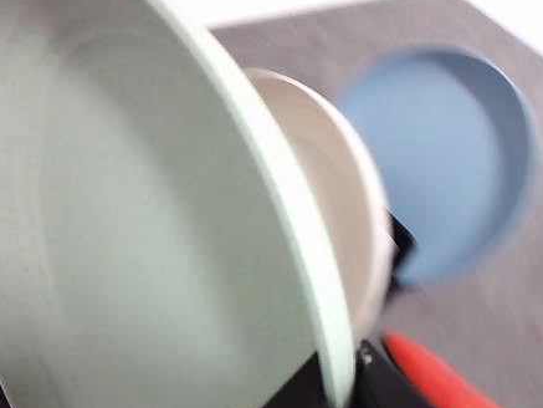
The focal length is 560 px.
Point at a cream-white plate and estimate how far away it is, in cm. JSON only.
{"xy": [147, 263], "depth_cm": 17.8}
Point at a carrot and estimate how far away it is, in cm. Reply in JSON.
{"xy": [456, 399], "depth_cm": 43.8}
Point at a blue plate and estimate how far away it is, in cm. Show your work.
Position in the image: (442, 121)
Edges: (413, 48), (484, 255)
Span in the image = √((484 − 413)² + (255 − 48)²) = 219 px
Real span ≈ 18.6 cm
Depth = focal length × real span / span in the image = 560 × 18.6 / 219 = 47.6 cm
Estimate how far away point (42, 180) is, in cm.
19.8
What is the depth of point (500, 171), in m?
0.454
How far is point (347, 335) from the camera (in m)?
0.105
